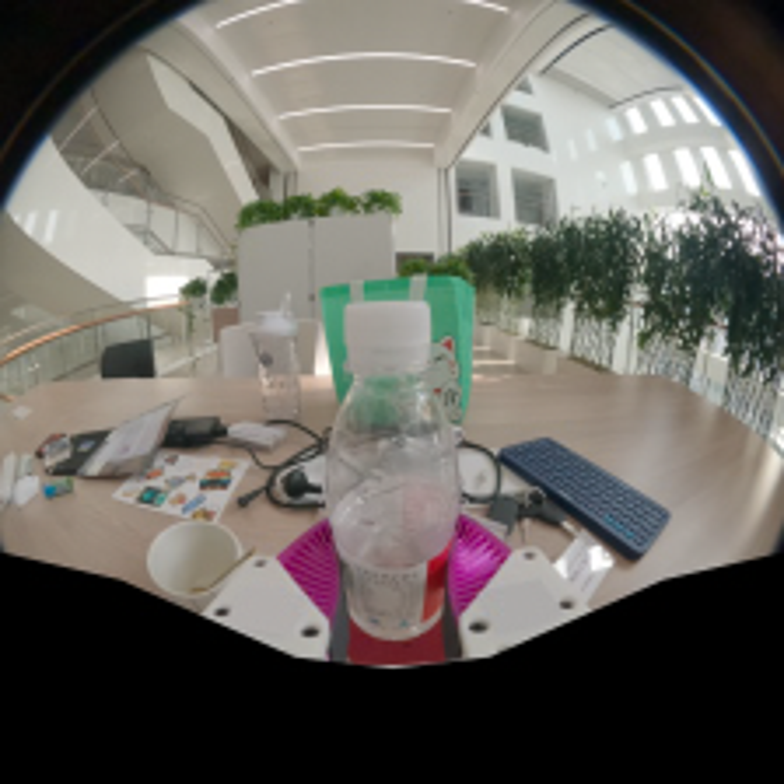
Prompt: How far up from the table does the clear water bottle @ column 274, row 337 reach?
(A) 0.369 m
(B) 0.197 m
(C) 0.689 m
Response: B

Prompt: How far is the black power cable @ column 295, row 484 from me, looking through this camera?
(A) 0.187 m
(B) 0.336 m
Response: B

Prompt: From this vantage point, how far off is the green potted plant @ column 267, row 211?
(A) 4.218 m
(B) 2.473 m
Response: B

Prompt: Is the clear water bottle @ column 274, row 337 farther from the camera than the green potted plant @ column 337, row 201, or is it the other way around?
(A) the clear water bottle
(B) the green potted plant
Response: B

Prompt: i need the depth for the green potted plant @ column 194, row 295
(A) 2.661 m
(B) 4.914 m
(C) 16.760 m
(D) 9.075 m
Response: A

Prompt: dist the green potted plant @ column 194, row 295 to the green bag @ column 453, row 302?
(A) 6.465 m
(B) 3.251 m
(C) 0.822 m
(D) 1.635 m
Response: B

